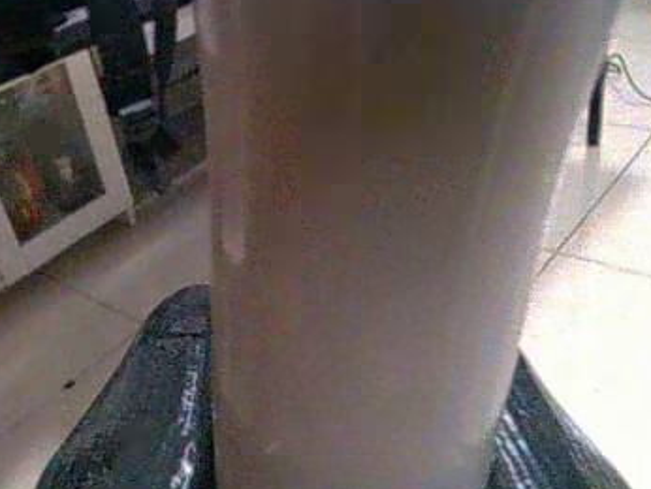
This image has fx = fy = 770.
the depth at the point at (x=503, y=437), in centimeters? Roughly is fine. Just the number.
6
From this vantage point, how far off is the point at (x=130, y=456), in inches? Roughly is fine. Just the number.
2
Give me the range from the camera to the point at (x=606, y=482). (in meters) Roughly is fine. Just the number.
0.06
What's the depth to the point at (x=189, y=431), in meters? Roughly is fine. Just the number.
0.06
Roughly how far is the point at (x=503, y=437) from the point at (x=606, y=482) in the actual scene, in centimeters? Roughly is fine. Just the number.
1
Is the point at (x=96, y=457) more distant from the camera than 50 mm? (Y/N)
Y
